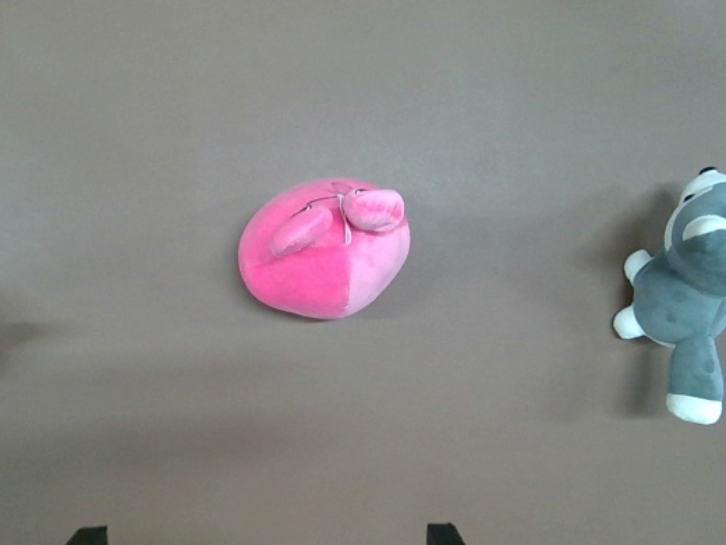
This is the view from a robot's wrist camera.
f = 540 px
[INFO] true width of the pink toy at pixel (326,250): 7.5 inches.
[INFO] 3D dist the pink toy at pixel (326,250) to the grey-and-white plush at pixel (693,285): 15.8 inches.
